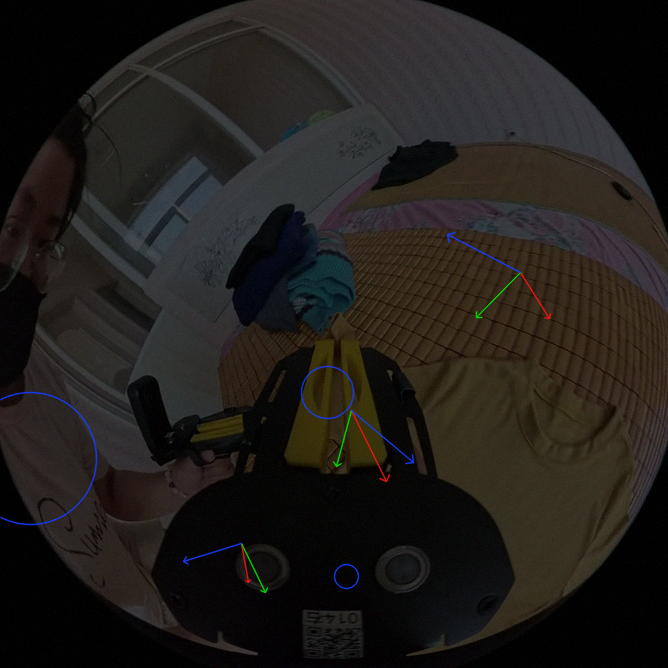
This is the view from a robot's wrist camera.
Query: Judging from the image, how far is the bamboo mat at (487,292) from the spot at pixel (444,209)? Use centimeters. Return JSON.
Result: {"result_cm": 43.0}
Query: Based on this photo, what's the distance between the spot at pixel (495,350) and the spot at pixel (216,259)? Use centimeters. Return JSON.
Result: {"result_cm": 127.6}
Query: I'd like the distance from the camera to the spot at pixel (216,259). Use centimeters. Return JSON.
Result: {"result_cm": 95.0}
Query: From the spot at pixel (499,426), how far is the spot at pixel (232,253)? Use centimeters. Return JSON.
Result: {"result_cm": 130.4}
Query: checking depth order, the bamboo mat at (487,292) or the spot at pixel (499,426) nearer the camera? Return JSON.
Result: {"result": "spot at pixel (499,426)"}
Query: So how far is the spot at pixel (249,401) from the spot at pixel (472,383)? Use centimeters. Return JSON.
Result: {"result_cm": 63.9}
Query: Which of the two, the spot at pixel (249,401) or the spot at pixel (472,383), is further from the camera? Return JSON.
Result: {"result": "spot at pixel (249,401)"}
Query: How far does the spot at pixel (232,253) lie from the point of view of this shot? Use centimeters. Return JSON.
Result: {"result_cm": 97.6}
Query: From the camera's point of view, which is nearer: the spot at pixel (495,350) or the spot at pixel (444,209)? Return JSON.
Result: {"result": "spot at pixel (495,350)"}
